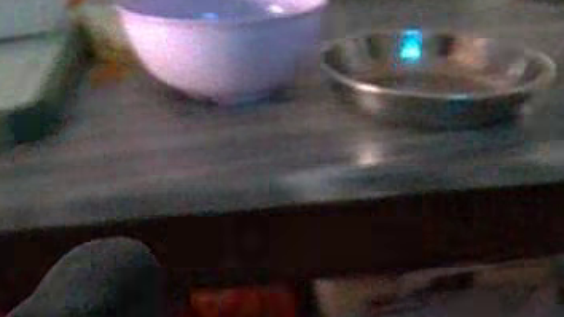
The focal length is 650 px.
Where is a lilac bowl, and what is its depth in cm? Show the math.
Pixel: (227, 42)
Edge pixels: (129, 41), (319, 41)
Span in pixels = 319 - 129 = 190 px
Physical span ~ 12.3 cm
Depth = focal length * physical span / span in pixels = 650 * 12.3 / 190 = 42.1 cm
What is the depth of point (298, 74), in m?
0.48
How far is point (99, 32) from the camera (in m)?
0.51
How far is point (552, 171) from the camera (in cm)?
37.8
